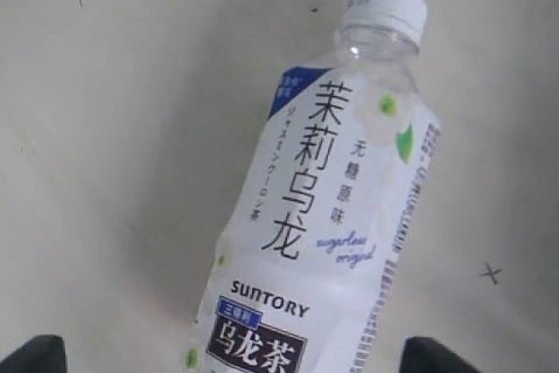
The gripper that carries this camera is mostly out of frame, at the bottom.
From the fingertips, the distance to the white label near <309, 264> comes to 3 in.
